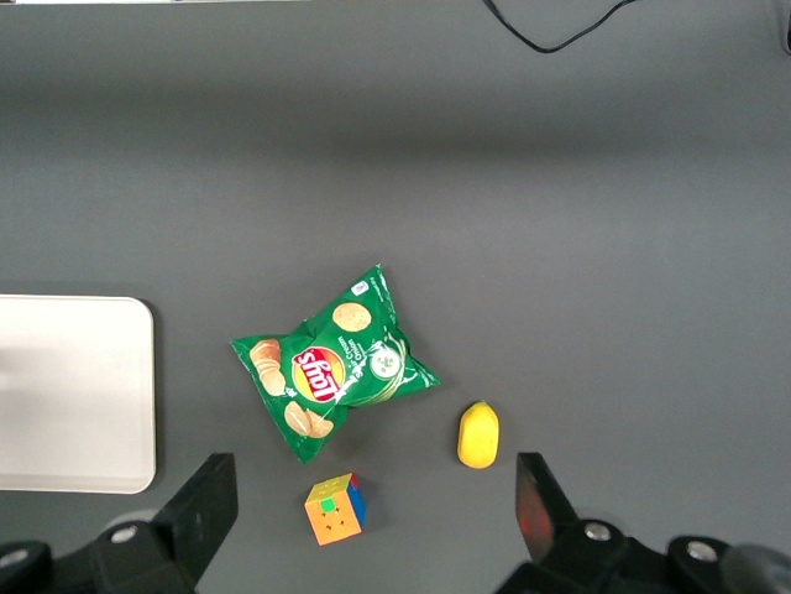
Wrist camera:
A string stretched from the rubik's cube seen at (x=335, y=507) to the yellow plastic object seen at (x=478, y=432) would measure 7.3 in.
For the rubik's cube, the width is 2.5 in.
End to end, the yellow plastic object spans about 3.1 in.
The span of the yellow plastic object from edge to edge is 1.7 in.
